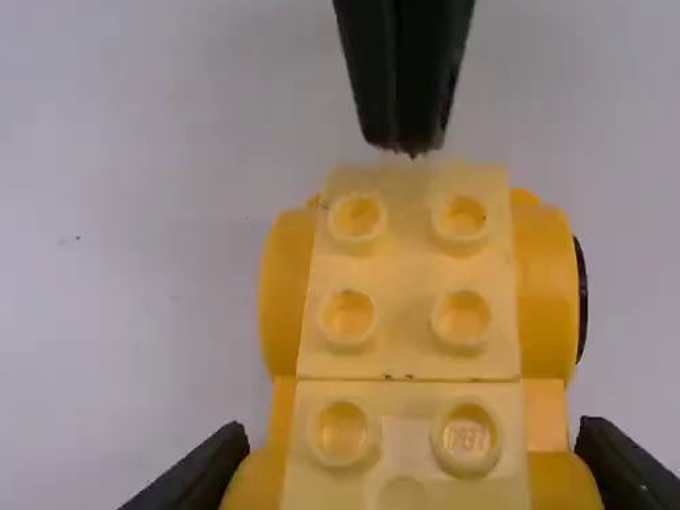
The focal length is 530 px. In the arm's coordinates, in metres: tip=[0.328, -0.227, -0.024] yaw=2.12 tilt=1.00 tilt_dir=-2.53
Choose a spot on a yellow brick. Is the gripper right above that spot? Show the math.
Yellow brick: pixel (411, 280)
Where the gripper would land: (415, 449)
Error right in the image ≈ 0.002 m
Error up in the image ≈ 0.017 m
Image right, in the arm's axes = (cos(yaw), sin(yaw)) = (cos(2.12), sin(2.12)) = (-0.522, 0.853)
Image up, in the arm's axes = (-sin(yaw), cos(yaw)) = (-0.853, -0.522)
Move = error right × image right + error up × image up = 0.002 × (-0.522, 0.853) + 0.017 × (-0.853, -0.522) = (-0.016, -0.007) m
Goal = tip + move = (0.328, -0.227) + (-0.016, -0.007) = (0.312, -0.234) m
Length of the move = √((-0.016)² + (-0.007)²) = 0.017 m
Lined up (within 0.02 m)? 0.017 < 0.02, so yes
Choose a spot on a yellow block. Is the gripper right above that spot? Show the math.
Yellow block: pixel (406, 475)
Where the gripper would land: (415, 449)
Error right in the image ≈ 0.001 m
Error up in the image ≈ -0.009 m
Image right, in the arm's axes = (cos(yaw), sin(yaw)) = (cos(2.12), sin(2.12)) = (-0.522, 0.853)
Image up, in the arm's axes = (-sin(yaw), cos(yaw)) = (-0.853, -0.522)
Move = error right × image right + error up × image up = 0.001 × (-0.522, 0.853) + (-0.009) × (-0.853, -0.522) = (0.007, 0.006) m
Goal = tip + move = (0.328, -0.227) + (0.007, 0.006) = (0.335, -0.221) m
Length of the move = √(0.007² + 0.006²) = 0.009 m
Lined up (within 0.02 m)? 0.009 < 0.02, so yes
